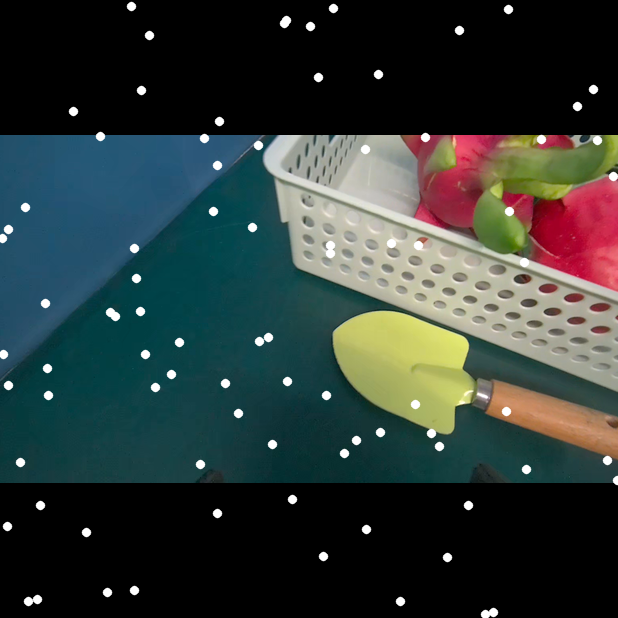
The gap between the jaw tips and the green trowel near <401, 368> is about 3.9 inches.
